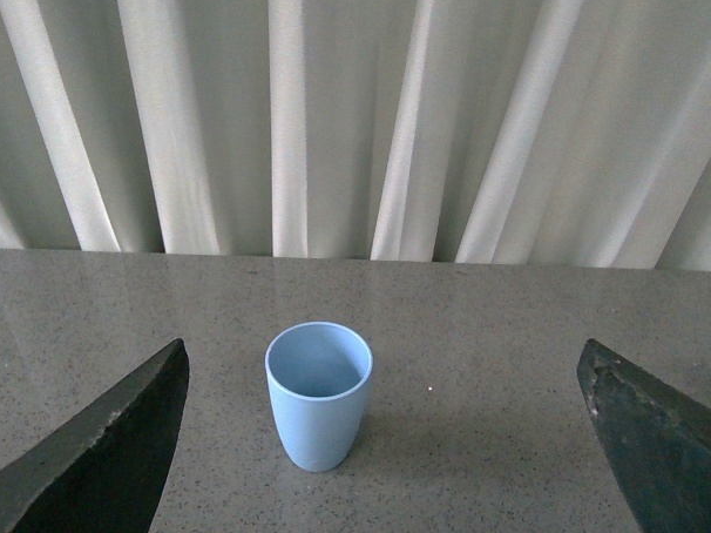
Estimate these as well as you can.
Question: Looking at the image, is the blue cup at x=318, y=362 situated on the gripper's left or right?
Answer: left

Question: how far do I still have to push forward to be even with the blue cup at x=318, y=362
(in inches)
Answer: 8.6

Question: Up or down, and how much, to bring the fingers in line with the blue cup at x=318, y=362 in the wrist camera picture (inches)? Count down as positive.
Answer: 7.9

